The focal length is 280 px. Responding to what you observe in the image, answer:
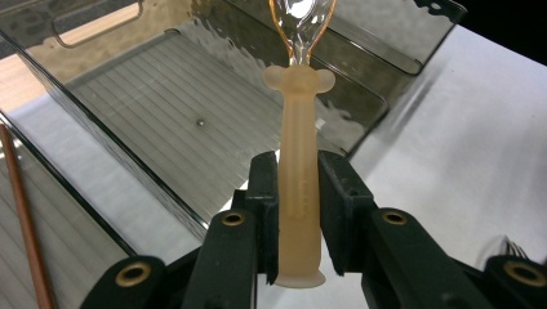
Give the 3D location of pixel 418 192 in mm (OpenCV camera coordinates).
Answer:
(135, 35, 259)

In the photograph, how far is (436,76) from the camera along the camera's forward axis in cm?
34.9

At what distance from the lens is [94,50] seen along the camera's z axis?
0.275 m

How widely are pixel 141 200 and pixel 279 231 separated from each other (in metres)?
0.182

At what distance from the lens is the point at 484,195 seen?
0.267 metres

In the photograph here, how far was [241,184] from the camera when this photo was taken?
0.239 m

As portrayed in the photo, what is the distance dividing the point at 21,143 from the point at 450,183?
1.266 feet

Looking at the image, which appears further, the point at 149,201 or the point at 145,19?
the point at 145,19

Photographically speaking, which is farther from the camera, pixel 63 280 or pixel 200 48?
pixel 200 48

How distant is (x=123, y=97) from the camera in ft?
0.886

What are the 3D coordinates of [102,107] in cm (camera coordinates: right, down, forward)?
(-16.0, -4.4, 26.0)

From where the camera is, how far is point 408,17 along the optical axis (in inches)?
13.05

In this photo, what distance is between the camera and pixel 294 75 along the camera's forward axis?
0.277ft

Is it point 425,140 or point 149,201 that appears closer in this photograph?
point 149,201

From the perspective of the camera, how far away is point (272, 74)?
0.088m

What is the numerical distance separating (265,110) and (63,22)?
0.191 meters

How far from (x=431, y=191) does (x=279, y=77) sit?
236 mm

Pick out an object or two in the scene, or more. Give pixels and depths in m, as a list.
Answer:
- spoon [299,148]: 0.083 m
